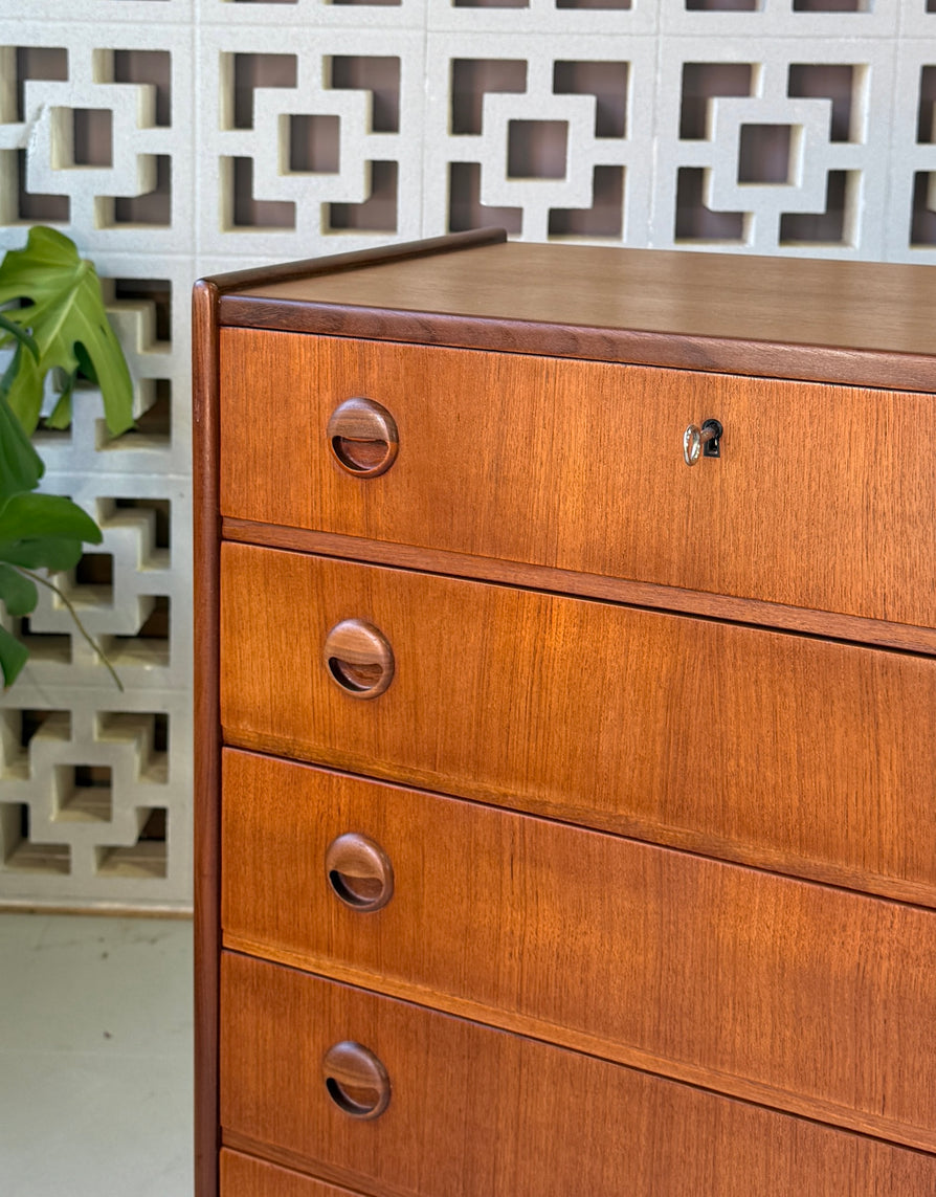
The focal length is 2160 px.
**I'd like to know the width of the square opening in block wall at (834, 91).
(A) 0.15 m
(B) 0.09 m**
B

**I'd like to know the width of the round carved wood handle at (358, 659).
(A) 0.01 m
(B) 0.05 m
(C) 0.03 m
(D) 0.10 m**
B

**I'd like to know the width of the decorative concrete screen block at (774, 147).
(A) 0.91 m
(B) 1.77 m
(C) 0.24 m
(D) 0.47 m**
C

